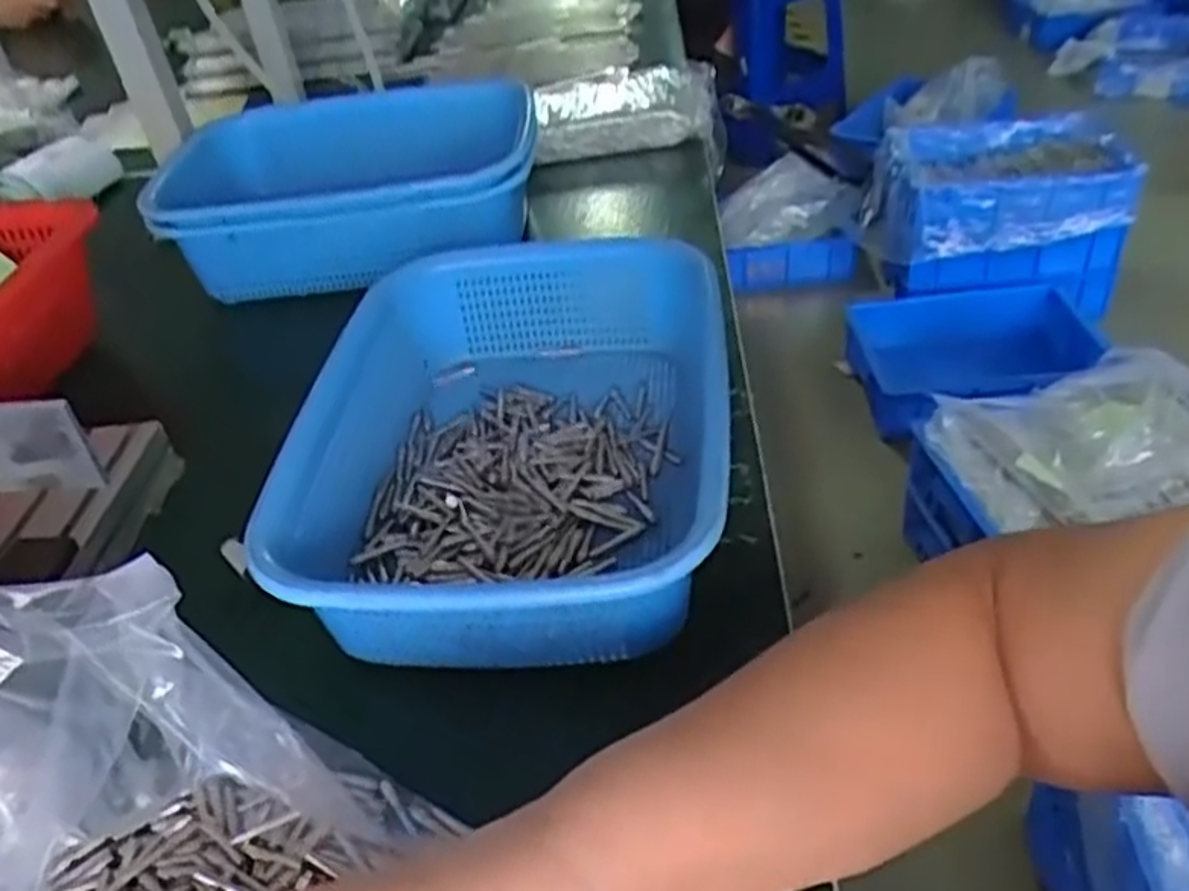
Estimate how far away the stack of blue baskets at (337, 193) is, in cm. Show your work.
Edges: (140, 214), (533, 160)
Physical size ≈ 32.1 cm
Size in the image = √((533 − 140)² + (214 − 160)²) = 397 px
Focal length ≈ 950 px
Distance from the camera = focal length × physical size ÷ size in the image = 950 × 32.1 ÷ 397 = 76.8 cm
